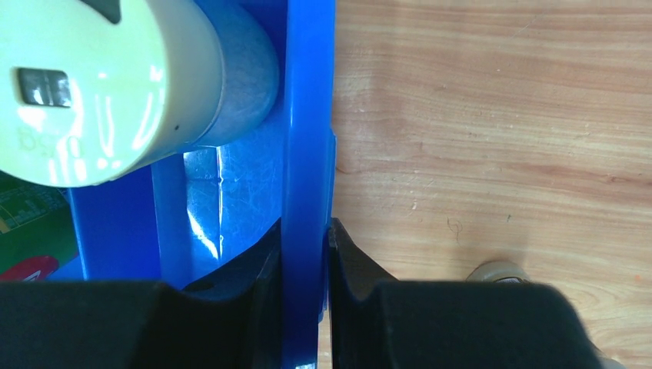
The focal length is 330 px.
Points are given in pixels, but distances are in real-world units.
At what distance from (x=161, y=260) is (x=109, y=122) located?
143mm

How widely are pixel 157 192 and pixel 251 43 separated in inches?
4.19

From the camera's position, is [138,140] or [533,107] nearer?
[138,140]

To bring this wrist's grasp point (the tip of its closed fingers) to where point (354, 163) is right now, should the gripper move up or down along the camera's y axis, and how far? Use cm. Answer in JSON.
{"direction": "up", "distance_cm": 3.0}

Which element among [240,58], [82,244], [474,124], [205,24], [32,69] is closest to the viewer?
[32,69]

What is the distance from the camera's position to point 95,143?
0.241ft

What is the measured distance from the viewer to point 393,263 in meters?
0.20

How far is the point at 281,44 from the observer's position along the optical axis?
15.2 centimetres

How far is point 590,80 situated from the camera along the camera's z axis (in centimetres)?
16.7

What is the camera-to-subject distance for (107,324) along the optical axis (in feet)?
0.11

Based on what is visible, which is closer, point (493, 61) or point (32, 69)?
point (32, 69)

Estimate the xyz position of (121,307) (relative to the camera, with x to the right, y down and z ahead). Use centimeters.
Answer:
(-2.1, 1.3, 3.4)

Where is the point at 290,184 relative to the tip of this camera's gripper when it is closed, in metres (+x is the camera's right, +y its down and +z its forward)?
(-0.004, -0.019, -0.052)

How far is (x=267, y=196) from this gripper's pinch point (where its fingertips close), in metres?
0.05

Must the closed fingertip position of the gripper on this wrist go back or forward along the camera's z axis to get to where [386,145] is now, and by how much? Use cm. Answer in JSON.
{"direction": "forward", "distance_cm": 2.9}

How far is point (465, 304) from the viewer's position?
0.106ft

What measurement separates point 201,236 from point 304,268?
0.370 feet

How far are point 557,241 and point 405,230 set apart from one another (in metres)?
0.09

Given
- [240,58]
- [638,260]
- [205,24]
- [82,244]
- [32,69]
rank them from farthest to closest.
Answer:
[638,260], [82,244], [240,58], [205,24], [32,69]

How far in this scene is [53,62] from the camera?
68 millimetres

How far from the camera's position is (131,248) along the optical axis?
0.579ft

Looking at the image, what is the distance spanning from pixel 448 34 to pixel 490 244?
4.78 inches

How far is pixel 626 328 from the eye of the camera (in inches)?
8.48

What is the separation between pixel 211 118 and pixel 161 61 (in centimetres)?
3.9

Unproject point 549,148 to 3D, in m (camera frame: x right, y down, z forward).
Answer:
(0.123, -0.019, 0.178)

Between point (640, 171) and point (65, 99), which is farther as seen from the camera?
point (640, 171)

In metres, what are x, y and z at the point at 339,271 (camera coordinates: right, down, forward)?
(0.004, 0.024, 0.089)
